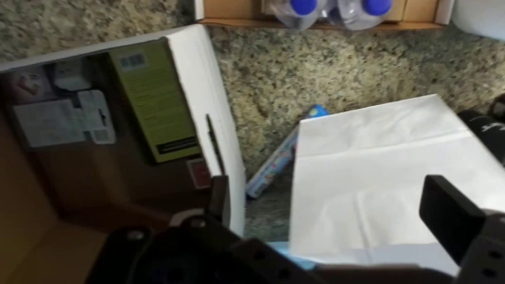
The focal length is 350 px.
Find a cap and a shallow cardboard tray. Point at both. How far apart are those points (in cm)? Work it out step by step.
Cap: pixel (303, 0), depth ≈ 39.2 cm
Shallow cardboard tray: pixel (235, 4), depth ≈ 58.2 cm
Gap in the image plane ≈ 11.9 cm
Depth gap = 58.2 - 39.2 = 19.0 cm
Straight-line distance = √(gap in the image plane² + depth gap²) = √(11.9² + 19.0²) = 22.4 cm
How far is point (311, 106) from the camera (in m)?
0.66
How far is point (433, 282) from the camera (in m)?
0.09
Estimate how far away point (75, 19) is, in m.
0.59
